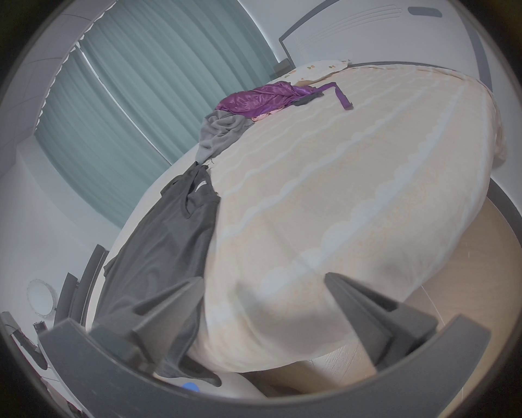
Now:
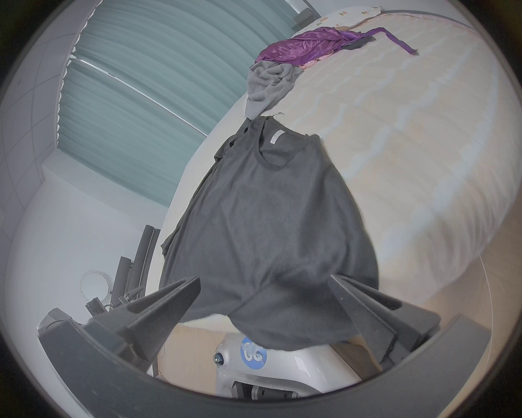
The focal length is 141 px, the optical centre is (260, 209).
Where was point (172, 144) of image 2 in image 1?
[138, 165]
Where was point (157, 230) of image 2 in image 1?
[107, 252]
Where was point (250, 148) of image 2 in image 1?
[183, 192]
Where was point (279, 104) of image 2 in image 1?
[221, 154]
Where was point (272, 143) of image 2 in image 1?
[195, 192]
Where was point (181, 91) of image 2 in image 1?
[158, 116]
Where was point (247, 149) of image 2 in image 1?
[180, 192]
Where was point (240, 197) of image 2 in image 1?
[161, 236]
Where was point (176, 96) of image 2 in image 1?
[153, 120]
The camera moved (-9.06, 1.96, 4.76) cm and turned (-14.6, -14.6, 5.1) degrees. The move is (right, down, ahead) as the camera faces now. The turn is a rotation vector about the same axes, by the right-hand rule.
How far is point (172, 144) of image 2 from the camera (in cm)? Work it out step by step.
Match in image 1: (138, 165)
Lens distortion: too large to triangulate
Depth by eye ≈ 154.5 cm
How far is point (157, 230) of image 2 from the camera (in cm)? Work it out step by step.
Match in image 1: (107, 252)
Lens distortion: too large to triangulate
Depth by eye ≈ 203.0 cm
